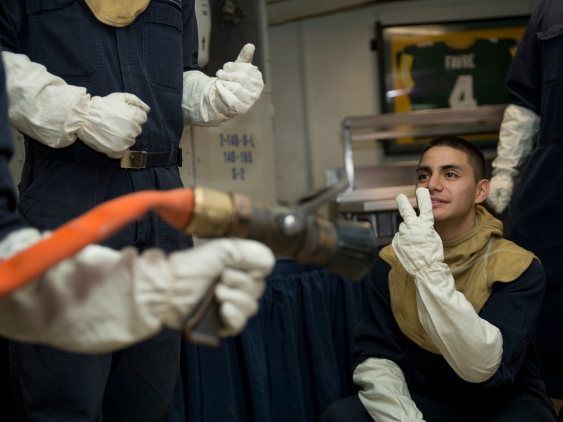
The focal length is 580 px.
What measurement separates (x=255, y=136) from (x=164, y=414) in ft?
5.83

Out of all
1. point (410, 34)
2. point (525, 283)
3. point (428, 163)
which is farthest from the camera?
point (410, 34)

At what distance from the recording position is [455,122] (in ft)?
10.9

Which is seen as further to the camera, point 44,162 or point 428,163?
point 428,163

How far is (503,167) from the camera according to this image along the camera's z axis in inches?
82.5

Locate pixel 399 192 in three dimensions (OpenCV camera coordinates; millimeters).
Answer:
(593, -92, 2894)

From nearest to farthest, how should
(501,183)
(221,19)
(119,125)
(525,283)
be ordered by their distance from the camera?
1. (119,125)
2. (525,283)
3. (501,183)
4. (221,19)

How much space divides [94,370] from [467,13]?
345cm

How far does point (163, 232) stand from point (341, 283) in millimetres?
836

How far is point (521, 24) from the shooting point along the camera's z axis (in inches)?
145

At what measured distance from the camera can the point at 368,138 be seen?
3.39 m

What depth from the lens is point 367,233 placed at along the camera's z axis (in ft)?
2.86

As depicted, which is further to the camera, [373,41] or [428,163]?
[373,41]

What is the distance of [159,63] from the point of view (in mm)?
1354

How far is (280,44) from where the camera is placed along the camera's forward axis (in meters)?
3.80

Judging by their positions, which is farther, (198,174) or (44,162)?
(198,174)

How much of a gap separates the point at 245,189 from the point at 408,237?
5.34 feet

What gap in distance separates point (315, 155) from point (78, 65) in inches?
105

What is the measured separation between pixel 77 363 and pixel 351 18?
3.17m

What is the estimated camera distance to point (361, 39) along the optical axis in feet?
12.4

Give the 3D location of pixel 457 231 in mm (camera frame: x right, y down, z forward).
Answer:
(495, 57, 1616)

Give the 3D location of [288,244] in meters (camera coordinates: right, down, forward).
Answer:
(0.01, 0.05, 0.77)

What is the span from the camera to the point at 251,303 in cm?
73
